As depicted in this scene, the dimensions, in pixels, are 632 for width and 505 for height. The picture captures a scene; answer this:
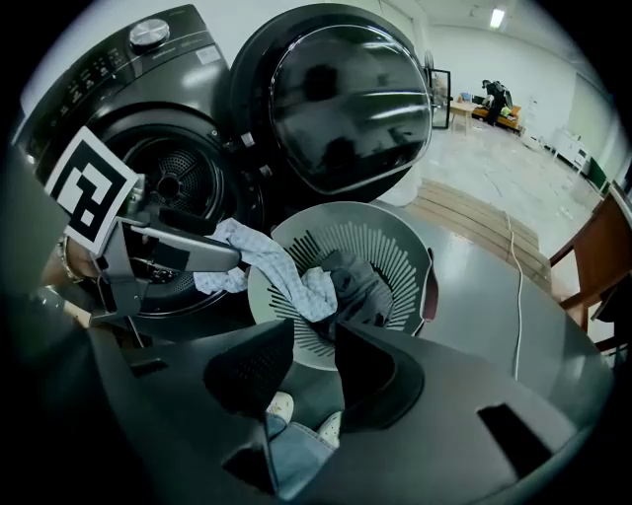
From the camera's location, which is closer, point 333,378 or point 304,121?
point 304,121

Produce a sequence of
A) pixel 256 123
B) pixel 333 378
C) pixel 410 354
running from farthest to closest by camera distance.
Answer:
pixel 333 378
pixel 256 123
pixel 410 354

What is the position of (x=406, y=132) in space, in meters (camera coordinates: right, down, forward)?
(0.193, -0.250, 0.239)

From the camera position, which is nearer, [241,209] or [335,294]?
[241,209]

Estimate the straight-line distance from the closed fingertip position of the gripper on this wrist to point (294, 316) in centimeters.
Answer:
32.7

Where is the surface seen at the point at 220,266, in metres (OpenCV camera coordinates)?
(-0.093, 0.016, 0.132)

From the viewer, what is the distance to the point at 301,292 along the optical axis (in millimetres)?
399

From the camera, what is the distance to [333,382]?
1.177 feet

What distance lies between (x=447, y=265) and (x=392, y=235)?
1.215 ft

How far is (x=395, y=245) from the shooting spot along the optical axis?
31.7 cm

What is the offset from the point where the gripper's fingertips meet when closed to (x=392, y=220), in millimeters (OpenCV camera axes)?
(164, -114, 175)

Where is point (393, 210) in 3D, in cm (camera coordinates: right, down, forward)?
(39.5, -20.0, 69.0)

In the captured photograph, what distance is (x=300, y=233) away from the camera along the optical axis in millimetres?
407

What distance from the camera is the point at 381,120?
21.5 centimetres

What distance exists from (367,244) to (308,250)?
178mm

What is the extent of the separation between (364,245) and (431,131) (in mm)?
345

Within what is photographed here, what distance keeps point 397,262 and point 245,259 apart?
0.363m

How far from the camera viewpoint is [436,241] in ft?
1.707

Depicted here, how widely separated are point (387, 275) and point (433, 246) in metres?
0.281

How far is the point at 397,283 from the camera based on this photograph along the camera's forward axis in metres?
0.366

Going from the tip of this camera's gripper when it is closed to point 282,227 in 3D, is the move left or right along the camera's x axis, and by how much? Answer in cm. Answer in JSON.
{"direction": "left", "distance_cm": 7.5}

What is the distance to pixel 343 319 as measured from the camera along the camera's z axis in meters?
0.357

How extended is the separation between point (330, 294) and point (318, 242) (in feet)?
0.525

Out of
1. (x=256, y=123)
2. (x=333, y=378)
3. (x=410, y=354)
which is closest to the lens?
(x=410, y=354)

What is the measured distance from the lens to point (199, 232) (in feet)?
0.632

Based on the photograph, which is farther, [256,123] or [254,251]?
[254,251]

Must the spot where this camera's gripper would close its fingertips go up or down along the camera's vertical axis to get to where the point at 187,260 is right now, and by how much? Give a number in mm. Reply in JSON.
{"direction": "up", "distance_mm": 44}
